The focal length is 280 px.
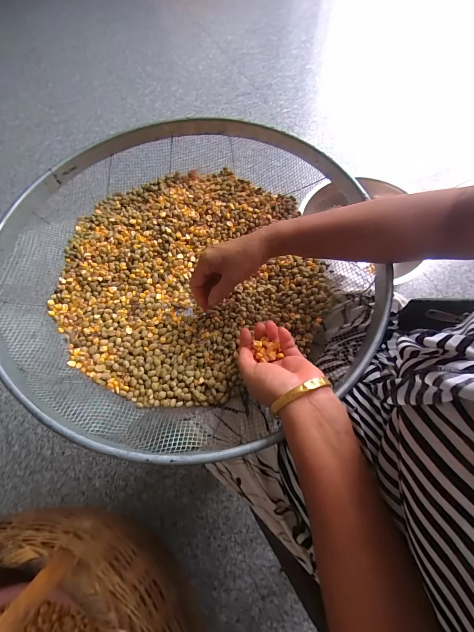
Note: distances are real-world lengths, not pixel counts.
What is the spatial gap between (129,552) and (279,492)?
23.2cm

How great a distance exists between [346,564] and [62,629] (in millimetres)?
488

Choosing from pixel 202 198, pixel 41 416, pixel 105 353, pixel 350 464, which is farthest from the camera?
pixel 202 198

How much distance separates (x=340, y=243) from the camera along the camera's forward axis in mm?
332

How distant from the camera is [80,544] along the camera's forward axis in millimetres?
353

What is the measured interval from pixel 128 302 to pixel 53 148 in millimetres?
982

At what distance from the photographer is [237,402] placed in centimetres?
35.2

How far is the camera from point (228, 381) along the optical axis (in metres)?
0.36

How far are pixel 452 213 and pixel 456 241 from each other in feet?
0.10

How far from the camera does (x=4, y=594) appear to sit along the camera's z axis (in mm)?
384

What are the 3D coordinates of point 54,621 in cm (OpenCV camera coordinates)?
(-27.0, 44.9, 41.5)

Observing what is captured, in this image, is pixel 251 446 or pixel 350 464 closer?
pixel 350 464

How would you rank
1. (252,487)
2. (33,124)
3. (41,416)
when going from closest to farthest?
(41,416) → (252,487) → (33,124)

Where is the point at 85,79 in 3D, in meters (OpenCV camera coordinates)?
(-0.664, -1.039, 1.152)

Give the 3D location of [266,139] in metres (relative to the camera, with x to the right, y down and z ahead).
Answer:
(0.049, -0.294, 0.452)

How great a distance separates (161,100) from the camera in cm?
103.5

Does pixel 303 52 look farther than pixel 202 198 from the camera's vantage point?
Yes

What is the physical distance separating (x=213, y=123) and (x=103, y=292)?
328 mm

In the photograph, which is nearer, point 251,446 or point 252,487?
point 251,446

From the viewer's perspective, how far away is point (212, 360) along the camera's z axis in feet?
1.24

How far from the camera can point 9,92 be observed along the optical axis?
1.14 metres

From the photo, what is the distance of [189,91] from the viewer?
41.61 inches

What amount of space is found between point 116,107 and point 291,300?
1.10 metres
